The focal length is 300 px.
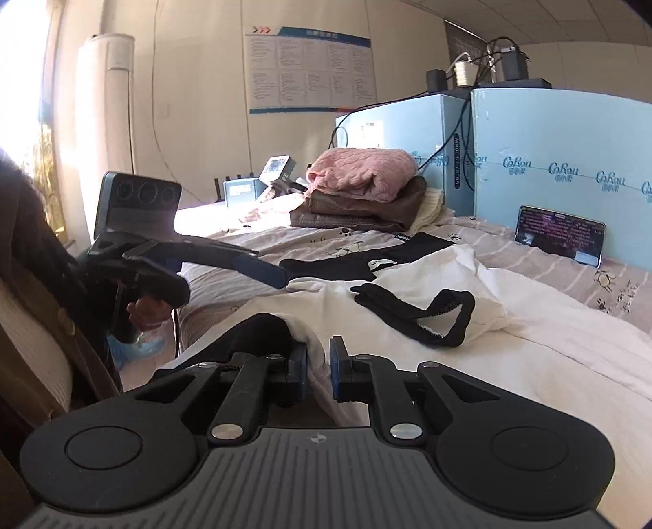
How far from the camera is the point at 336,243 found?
46.8cm

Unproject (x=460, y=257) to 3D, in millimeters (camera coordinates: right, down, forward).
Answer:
(169, -16, 327)

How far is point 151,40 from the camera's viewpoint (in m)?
1.467

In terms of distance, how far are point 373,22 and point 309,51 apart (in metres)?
0.835

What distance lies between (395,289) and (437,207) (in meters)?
0.351

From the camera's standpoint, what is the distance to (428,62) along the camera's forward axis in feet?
8.273

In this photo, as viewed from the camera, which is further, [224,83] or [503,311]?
[224,83]

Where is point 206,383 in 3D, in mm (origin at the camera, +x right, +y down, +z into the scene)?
(-30, 31, 76)

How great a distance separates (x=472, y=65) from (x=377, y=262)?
52.0 centimetres

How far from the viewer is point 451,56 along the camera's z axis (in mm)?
2647

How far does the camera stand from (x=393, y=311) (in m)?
0.241

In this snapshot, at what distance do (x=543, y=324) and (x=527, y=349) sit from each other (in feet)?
0.105

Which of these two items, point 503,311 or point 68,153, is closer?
point 503,311

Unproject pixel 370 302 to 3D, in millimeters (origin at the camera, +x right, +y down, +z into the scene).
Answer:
(48, 27, 260)

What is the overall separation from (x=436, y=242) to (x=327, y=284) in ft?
0.631

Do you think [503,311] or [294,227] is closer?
[503,311]

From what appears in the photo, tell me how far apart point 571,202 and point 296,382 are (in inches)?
19.91

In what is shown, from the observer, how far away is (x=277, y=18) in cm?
180.7

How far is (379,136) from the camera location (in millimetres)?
728

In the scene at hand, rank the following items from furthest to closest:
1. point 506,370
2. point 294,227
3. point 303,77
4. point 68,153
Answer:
point 303,77 → point 68,153 → point 294,227 → point 506,370

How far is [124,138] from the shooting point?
130.2 centimetres

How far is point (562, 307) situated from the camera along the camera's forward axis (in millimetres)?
200

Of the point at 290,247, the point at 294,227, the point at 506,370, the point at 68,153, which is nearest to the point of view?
the point at 506,370
